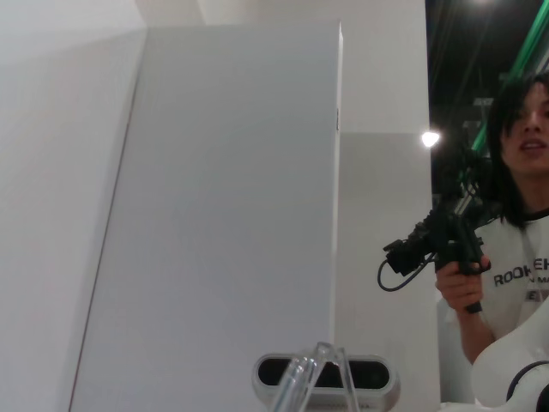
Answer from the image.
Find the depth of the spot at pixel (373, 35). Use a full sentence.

Looking through the camera, the spot at pixel (373, 35) is about 2.27 m away.

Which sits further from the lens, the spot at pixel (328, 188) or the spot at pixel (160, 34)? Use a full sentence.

Comparing the spot at pixel (328, 188) and the spot at pixel (160, 34), the more distant object is the spot at pixel (160, 34).

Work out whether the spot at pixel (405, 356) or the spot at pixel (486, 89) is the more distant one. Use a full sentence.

Seen from the camera, of the spot at pixel (405, 356) and the spot at pixel (486, 89) the further one is the spot at pixel (486, 89).

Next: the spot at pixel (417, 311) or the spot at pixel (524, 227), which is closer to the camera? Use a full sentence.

From the camera's viewpoint, the closer of the spot at pixel (417, 311) and the spot at pixel (524, 227) is the spot at pixel (524, 227).

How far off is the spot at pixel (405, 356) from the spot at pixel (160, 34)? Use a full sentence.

Measured in 3D, the distance from the spot at pixel (160, 34) to the spot at pixel (405, 356) is 1.24 m.

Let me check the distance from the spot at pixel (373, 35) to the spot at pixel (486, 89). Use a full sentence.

The distance of the spot at pixel (373, 35) from the spot at pixel (486, 89) is about 2.70 m.

